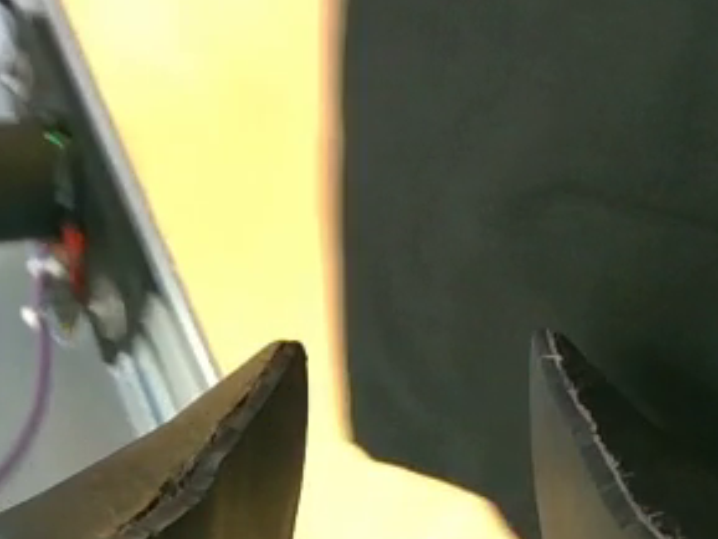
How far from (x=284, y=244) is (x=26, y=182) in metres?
0.195

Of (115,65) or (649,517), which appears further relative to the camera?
(115,65)

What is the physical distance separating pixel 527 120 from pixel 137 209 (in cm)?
27.5

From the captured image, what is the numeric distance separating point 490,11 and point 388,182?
0.188ft

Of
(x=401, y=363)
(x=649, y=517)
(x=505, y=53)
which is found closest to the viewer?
(x=649, y=517)

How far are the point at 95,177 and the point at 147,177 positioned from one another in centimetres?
5.0

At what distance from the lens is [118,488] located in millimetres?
92

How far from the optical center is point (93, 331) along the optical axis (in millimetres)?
517

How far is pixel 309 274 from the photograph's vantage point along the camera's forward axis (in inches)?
12.86

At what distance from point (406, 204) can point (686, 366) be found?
8.8 cm

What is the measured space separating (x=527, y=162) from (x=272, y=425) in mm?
111

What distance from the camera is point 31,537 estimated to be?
0.078 meters

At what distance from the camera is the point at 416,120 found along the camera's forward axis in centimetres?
24.0

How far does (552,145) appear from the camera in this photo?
0.202 meters

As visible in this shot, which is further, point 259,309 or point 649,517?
point 259,309

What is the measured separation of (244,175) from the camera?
1.180ft

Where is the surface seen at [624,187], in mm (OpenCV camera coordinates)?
(52, -16, 188)

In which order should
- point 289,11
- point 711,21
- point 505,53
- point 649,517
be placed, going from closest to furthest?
point 649,517 < point 711,21 < point 505,53 < point 289,11

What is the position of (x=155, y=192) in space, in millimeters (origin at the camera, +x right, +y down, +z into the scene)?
(-88, -34, 435)

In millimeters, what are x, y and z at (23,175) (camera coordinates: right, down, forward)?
(-157, -45, 478)

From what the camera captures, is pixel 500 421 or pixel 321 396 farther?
pixel 321 396

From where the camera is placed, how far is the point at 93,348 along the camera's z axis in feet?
1.716

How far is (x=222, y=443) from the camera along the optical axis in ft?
0.333
